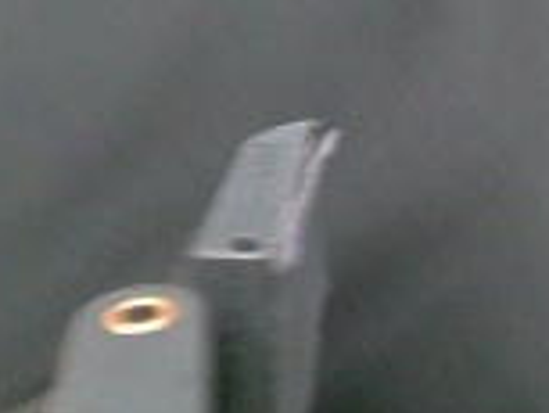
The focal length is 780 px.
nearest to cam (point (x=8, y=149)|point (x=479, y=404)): point (x=479, y=404)
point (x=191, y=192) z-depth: 19.4 centimetres
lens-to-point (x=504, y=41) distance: 21.0 centimetres
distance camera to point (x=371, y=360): 17.4 centimetres
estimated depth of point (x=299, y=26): 21.6 centimetres
